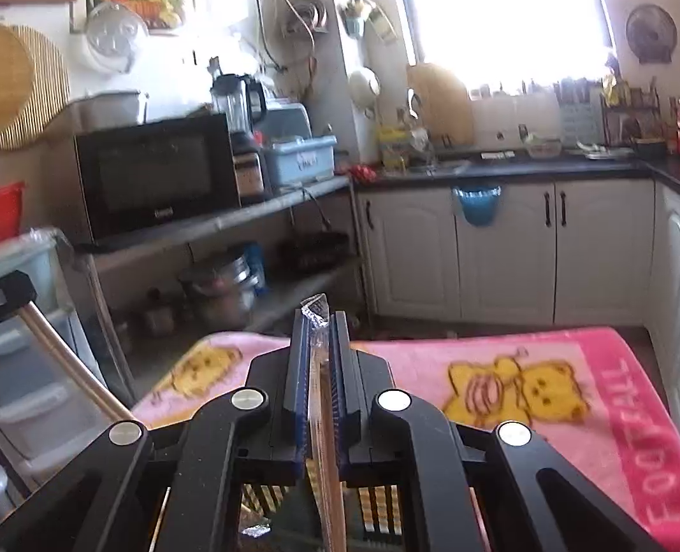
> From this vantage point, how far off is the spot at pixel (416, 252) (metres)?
1.63 metres.
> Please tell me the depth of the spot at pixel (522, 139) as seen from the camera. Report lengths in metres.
1.71 metres.
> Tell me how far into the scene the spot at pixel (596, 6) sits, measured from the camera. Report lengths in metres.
1.31 metres.
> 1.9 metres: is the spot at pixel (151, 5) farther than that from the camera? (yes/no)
No.
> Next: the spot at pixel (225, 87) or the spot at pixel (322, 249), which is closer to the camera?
The spot at pixel (225, 87).
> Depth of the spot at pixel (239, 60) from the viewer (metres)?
1.52 metres.
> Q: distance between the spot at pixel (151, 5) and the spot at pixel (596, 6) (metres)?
2.09 metres.
